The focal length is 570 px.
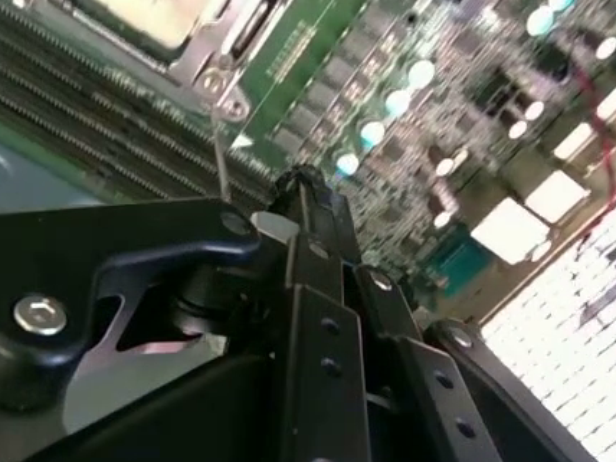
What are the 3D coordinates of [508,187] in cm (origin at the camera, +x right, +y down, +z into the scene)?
(7.3, -1.6, 21.2)

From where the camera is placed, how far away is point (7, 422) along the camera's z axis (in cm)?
6.8

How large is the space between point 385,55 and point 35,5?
12.1 centimetres

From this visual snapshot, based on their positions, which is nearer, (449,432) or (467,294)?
(449,432)

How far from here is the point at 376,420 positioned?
9.0 centimetres

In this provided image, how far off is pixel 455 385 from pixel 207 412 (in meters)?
0.044

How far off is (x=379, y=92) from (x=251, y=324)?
0.127 meters

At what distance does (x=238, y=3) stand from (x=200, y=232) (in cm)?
11.1

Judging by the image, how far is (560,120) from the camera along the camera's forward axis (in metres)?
0.215

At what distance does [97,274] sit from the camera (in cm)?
8.4

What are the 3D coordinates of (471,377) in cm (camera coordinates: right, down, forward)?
(3.1, 2.8, 11.2)

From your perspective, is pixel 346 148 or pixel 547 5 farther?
pixel 346 148

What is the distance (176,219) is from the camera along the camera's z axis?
0.106 m

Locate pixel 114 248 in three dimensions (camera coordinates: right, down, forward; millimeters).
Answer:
(-31, 3, 90)

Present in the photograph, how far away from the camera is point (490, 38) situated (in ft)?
0.668

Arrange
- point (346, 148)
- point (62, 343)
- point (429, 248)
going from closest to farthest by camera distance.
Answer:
point (62, 343), point (346, 148), point (429, 248)

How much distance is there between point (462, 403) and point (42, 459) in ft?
0.207

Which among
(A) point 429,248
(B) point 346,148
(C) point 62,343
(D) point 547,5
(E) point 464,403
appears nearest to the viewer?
(C) point 62,343

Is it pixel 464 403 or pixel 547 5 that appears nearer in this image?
pixel 464 403

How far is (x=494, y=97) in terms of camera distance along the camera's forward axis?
0.205 meters

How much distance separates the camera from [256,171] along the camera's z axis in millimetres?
224

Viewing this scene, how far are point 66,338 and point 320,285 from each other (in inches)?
1.98

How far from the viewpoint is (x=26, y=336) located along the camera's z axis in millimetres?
68
